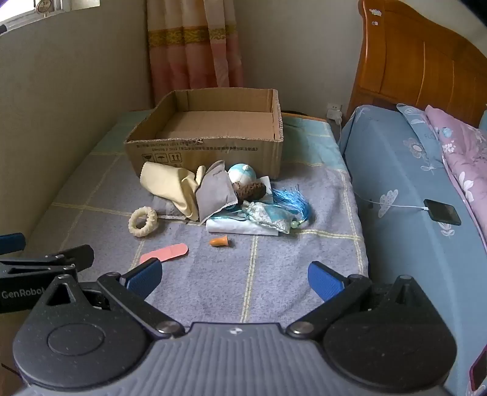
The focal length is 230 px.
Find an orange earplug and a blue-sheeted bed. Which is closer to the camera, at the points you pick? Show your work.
Orange earplug: at (220, 241), depth ≈ 29.3 cm
Blue-sheeted bed: at (405, 189), depth ≈ 56.9 cm
Depths: 29.3 < 56.9
Answer: orange earplug
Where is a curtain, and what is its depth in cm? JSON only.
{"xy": [192, 46], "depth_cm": 64.4}
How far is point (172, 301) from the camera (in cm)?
24.6
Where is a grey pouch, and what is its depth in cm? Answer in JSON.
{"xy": [215, 192], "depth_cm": 31.4}
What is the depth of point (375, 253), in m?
0.700
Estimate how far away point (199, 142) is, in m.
0.323
